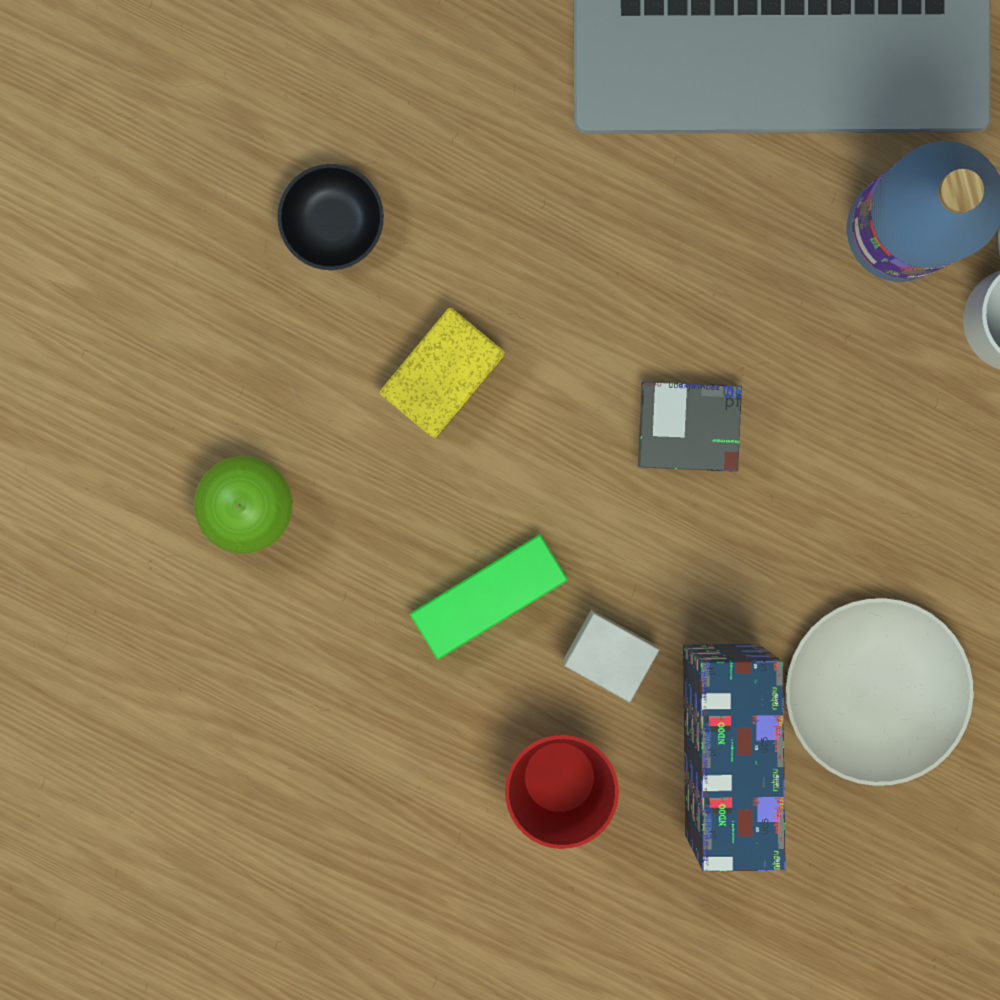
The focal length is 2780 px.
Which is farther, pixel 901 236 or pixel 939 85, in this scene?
pixel 939 85

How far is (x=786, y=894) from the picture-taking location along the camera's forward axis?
7.475ft

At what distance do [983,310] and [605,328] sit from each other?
12.11 inches

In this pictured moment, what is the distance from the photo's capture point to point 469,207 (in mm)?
2273

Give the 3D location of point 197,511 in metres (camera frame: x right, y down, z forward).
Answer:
(-0.242, 0.009, 2.223)

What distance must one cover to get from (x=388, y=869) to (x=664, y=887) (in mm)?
227

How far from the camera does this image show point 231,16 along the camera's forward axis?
2.27m

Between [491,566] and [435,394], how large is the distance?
0.480 ft

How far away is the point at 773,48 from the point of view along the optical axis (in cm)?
225.9

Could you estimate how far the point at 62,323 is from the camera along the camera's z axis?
227.5 cm

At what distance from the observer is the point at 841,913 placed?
7.475 ft

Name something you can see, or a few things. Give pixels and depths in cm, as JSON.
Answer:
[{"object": "bowl", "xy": [330, 217], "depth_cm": 226.9}]

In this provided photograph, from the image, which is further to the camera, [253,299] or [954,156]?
[253,299]

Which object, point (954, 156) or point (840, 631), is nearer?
point (954, 156)

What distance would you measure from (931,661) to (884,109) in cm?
45.1

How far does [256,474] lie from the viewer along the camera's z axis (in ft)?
7.26

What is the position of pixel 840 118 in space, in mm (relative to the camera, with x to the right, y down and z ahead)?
(277, -310, 2259)

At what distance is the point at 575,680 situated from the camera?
227.7 cm
